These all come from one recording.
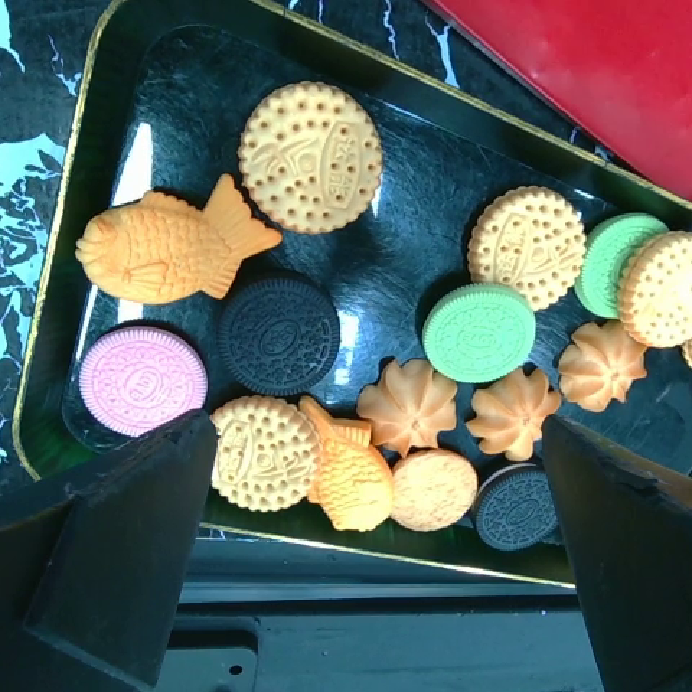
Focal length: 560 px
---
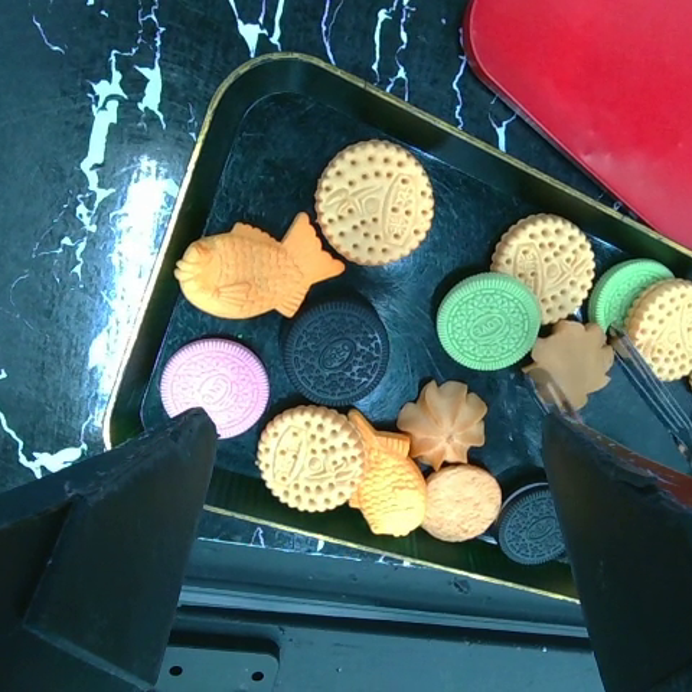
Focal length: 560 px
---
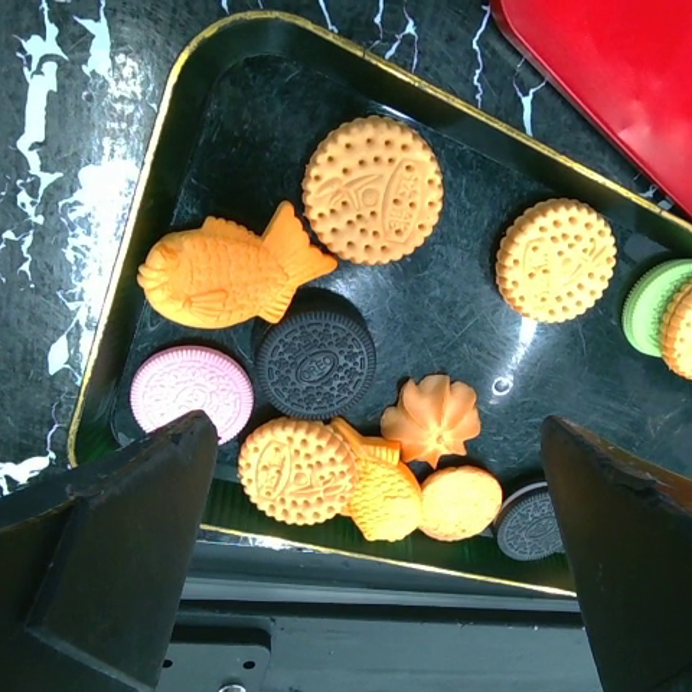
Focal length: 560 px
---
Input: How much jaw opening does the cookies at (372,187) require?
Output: Around 1.9 inches across.
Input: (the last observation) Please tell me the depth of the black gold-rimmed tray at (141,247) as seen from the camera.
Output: Somewhere near 7.1 inches.
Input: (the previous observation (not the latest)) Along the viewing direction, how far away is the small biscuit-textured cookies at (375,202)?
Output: Roughly 8.7 inches from the viewpoint.
